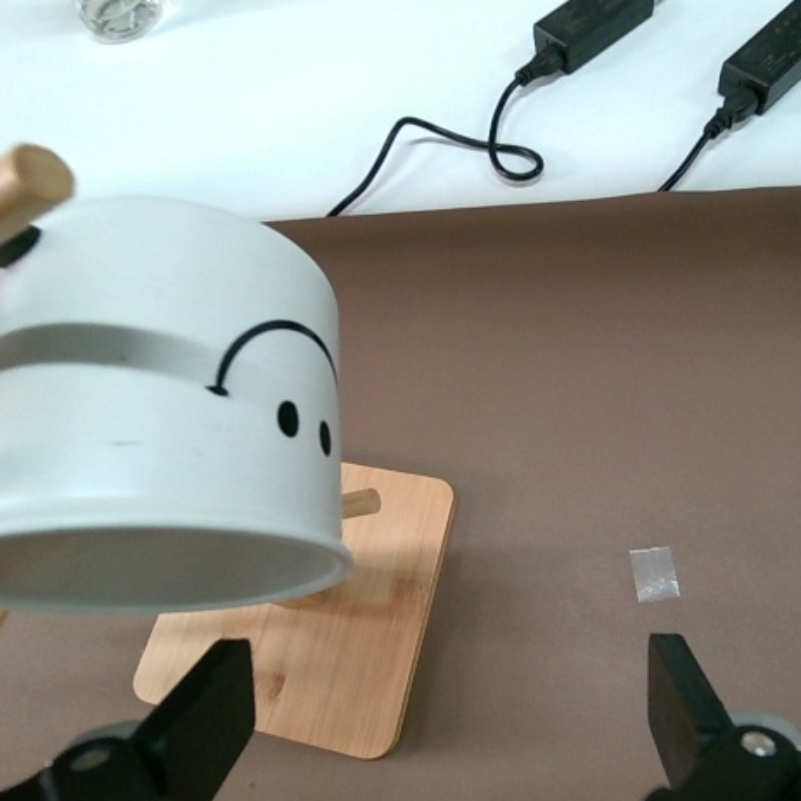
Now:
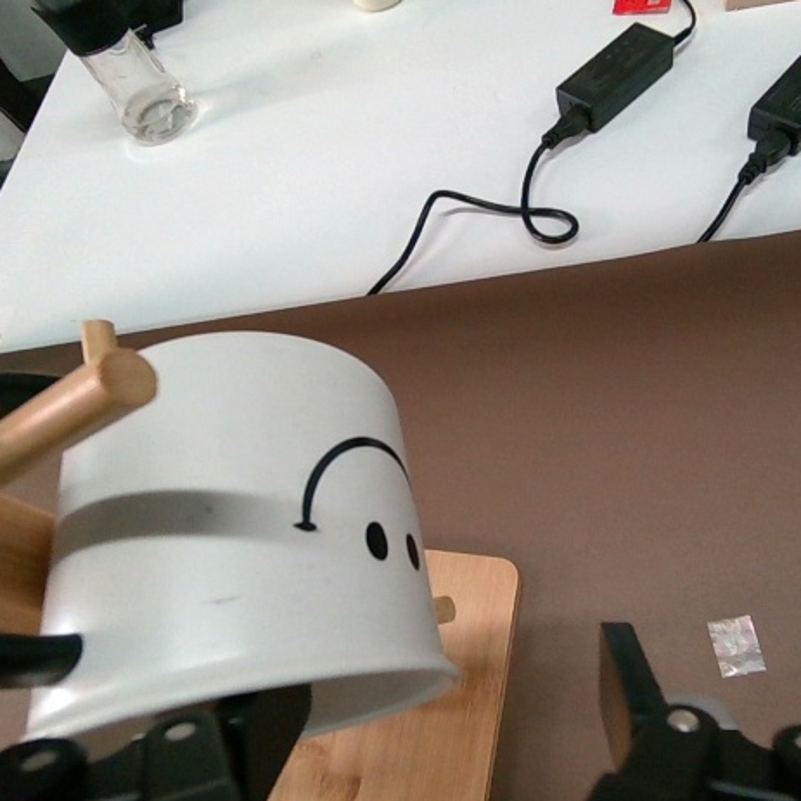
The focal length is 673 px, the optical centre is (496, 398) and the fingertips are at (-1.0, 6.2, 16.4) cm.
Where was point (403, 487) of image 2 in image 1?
[327, 377]
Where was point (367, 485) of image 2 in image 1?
[288, 366]
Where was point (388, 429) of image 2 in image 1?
[321, 320]
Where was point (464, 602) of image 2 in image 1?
[398, 519]
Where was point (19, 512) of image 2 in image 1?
out of view
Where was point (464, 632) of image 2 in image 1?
[396, 545]
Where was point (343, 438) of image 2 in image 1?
[271, 318]
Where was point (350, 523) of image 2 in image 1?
[264, 397]
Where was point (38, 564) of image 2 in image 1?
out of view
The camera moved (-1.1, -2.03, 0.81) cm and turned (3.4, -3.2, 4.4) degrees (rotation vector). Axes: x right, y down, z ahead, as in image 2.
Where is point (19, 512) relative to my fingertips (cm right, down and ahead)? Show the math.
Same point in image 1: out of view, so can't triangulate
Depth by eye ≈ 15.4 cm
Right of the camera ≈ -11.1 cm
Down from the camera ≈ 2.6 cm
From the fingertips = (right, down, depth) − fingertips = (-11.1, 2.6, 15.4) − (-1.0, 6.2, 16.4) = (-10.1, -3.6, -1.0) cm
Between the fingers? no
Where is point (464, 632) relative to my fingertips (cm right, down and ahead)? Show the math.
Same point in image 1: (396, 545)
Lens distortion: small
With the camera's turn undone = (396, 545) rotated by (-3.4, 3.2, -4.4) degrees = (446, 592)
Disparity in y = 592 − 632 = -40 px
Pixels from centre = 592 − 398 = 194 px
Depth = (focal length × move down − pixels from centre × move ahead) ÷ disparity = (673 × (-2.03) − 194 × 0.81) ÷ (-40) = (-1366.19 − 157.14) ÷ (-40) = -1523.33 ÷ (-40) = 38.1 cm
Right of the camera = (x − centre x) × depth ÷ focal length = (464 − 496) × 38.1 ÷ 673 = -1.8 cm
Down from the camera = (y − centre y) × depth ÷ focal length = (632 − 398) × 38.1 ÷ 673 = 13.2 cm
From the fingertips = (right, down, depth) − fingertips = (-1.8, 13.2, 38.1) − (-1.0, 6.2, 16.4) = (-0.8, 7.0, 21.7) cm
Between the fingers? no
